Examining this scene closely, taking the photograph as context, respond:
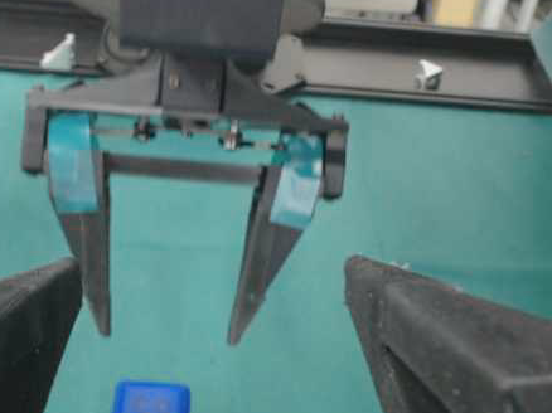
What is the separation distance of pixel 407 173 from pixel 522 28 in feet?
3.785

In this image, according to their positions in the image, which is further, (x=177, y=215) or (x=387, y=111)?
(x=387, y=111)

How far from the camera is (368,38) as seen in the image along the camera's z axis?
85.1 centimetres

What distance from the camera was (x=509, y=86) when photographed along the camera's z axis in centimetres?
82.1

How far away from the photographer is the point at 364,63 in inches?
32.04

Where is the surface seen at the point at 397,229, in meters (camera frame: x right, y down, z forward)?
(0.091, 0.018, 0.625)

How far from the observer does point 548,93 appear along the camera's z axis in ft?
2.685

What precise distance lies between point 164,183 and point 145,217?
4.6 cm

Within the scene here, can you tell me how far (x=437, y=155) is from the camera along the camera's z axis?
2.325 feet

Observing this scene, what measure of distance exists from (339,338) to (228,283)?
0.083 m

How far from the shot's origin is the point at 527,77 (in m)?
0.841

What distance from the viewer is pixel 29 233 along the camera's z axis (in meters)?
0.560

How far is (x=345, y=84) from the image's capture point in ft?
2.502

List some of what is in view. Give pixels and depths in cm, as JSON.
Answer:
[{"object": "black metal rail", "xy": [458, 54], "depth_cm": 85.8}]

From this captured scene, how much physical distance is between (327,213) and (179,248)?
122 mm

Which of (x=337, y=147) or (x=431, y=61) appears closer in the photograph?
(x=337, y=147)

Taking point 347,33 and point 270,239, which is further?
point 347,33

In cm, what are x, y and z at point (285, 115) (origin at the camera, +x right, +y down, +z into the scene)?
(0.4, -3.5, 32.0)
